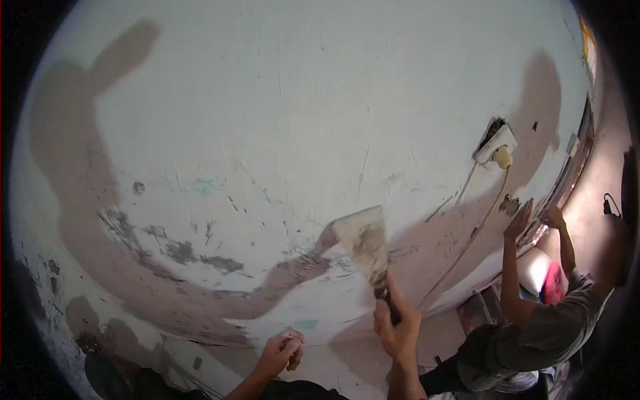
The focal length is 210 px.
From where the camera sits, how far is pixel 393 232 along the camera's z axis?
1.123 ft

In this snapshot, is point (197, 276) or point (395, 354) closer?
point (395, 354)

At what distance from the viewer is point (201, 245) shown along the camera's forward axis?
0.953 feet

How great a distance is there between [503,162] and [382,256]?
24.9cm

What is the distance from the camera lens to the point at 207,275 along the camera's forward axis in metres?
0.36

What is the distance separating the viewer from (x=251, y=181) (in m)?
0.23

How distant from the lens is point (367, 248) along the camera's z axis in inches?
11.37

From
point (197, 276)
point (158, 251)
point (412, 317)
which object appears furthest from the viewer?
point (197, 276)

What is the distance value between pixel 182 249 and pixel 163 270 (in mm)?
134

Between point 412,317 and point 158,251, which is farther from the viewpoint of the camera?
point 158,251

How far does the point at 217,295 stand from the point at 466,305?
183.1 centimetres

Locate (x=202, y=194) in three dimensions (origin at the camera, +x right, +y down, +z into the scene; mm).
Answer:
(-154, -4, 226)

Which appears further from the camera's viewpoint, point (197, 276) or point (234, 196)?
point (197, 276)

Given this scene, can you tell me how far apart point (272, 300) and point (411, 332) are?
36.7 centimetres

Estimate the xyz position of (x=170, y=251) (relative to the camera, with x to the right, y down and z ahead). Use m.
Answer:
(-0.290, 0.100, 0.295)

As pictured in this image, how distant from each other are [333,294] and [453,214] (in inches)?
13.86

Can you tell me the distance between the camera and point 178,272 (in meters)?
0.34

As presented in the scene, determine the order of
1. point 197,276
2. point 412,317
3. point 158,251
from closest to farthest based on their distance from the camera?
point 412,317 → point 158,251 → point 197,276

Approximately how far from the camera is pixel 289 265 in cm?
36.3

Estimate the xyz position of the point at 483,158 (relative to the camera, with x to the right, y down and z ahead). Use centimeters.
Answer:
(25.0, -6.4, 24.7)

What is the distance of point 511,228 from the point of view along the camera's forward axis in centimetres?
44.4

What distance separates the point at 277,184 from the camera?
0.790ft

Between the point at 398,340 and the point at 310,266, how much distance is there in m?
0.21
